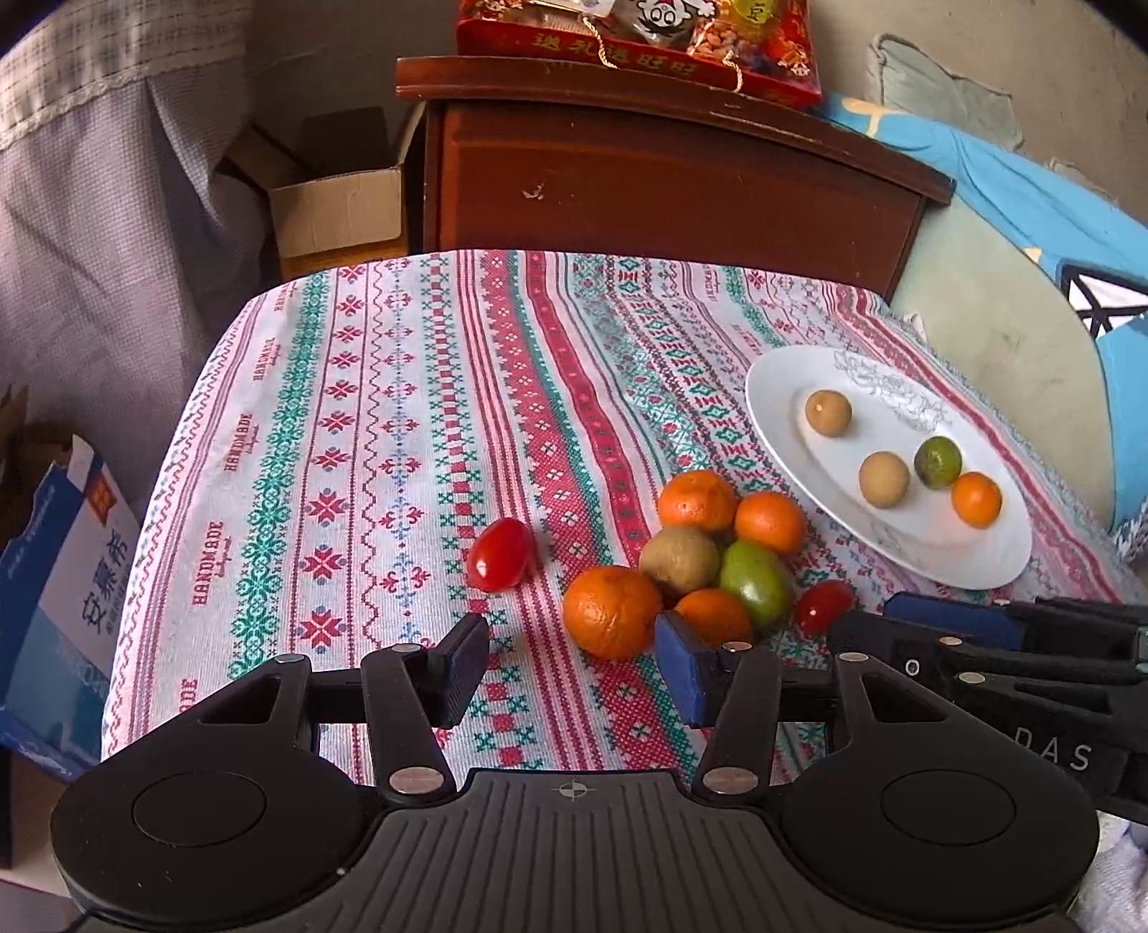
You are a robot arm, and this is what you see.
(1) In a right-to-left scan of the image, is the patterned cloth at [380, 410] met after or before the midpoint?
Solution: after
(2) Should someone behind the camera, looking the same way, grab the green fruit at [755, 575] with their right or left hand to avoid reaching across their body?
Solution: right
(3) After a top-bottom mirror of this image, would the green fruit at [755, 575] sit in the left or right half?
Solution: right
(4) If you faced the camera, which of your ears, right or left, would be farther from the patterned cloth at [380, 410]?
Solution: left
